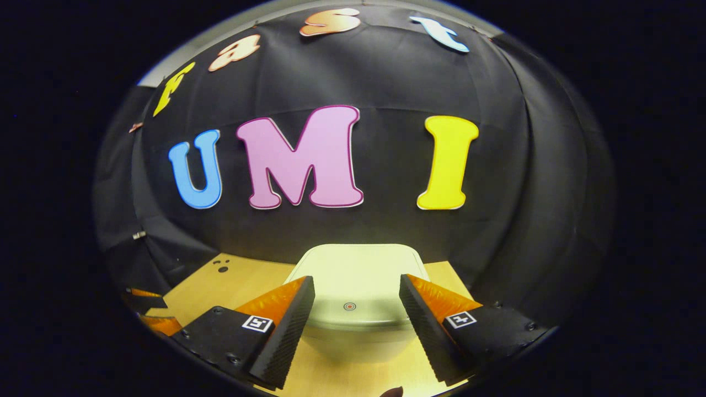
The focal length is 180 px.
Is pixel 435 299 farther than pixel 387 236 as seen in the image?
No

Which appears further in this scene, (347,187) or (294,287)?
(347,187)

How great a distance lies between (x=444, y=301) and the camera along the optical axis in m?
0.09

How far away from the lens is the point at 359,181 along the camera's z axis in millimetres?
443

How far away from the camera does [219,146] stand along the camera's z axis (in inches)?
15.95

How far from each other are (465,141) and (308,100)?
0.42m

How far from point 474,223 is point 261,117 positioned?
0.74m

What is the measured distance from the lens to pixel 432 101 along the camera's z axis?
342 millimetres

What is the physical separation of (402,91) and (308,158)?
31.0 cm

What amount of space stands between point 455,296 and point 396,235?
0.43 metres

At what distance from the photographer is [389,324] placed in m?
0.14

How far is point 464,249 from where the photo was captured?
1.775 ft

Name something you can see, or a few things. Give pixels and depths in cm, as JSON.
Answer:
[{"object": "pale green plastic desktop bin", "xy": [353, 298], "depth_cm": 18.3}]

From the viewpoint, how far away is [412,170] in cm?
42.4

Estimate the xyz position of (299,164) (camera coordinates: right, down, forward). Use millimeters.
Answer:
(-139, -117, 429)

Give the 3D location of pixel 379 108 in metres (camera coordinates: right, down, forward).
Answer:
(0.064, -0.259, 0.365)

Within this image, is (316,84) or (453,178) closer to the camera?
(316,84)

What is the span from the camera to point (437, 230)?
502 mm
